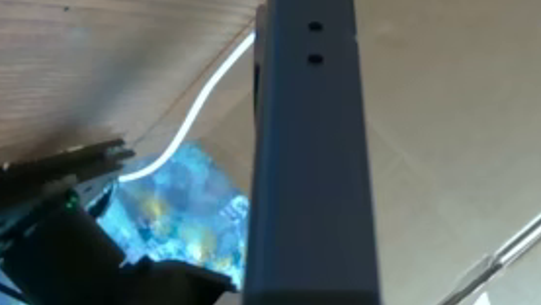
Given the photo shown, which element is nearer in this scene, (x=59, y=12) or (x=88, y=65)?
(x=59, y=12)

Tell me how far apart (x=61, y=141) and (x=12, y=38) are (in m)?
0.183

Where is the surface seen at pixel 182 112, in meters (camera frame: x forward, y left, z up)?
(0.661, 0.089, 0.042)

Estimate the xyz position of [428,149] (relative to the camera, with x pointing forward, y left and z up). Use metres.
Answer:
(0.921, -0.233, 0.004)

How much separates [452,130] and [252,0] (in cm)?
49.8

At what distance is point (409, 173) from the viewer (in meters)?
0.931

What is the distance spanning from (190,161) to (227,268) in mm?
179

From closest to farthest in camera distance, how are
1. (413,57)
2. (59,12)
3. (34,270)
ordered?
(59,12), (34,270), (413,57)

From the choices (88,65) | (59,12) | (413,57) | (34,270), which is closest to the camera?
(59,12)

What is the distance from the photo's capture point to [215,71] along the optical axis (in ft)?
1.942

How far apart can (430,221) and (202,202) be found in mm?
353

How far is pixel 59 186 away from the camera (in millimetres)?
418

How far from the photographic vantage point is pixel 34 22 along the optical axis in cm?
26.8

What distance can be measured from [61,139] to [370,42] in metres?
0.578

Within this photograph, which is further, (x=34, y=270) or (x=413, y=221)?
(x=413, y=221)

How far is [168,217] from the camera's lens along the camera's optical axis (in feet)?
3.354

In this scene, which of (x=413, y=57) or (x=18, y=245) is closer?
(x=18, y=245)

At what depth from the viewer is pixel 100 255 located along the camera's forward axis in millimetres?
402

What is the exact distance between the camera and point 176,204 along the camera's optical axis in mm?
1017

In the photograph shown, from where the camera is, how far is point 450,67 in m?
0.901

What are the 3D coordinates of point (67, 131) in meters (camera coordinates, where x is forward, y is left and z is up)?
(0.427, 0.133, 0.014)

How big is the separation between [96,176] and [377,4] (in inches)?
22.27

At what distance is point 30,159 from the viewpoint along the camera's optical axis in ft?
1.371
